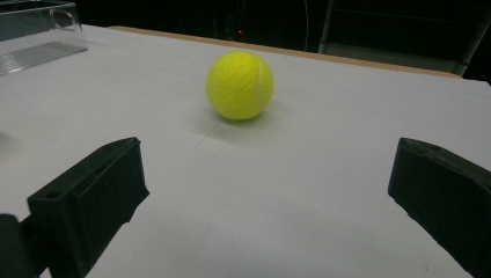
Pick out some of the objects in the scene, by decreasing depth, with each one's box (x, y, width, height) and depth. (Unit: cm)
- clear plastic container: [0, 0, 87, 75]; 34.9 cm
- yellow tennis ball: [205, 51, 68, 69]; 22.0 cm

